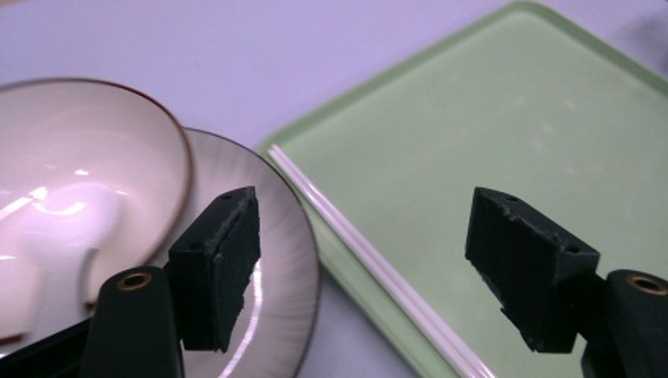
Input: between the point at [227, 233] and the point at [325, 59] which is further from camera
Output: The point at [325, 59]
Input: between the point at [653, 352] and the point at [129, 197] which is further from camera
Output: The point at [129, 197]
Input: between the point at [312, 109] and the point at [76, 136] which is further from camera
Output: The point at [312, 109]
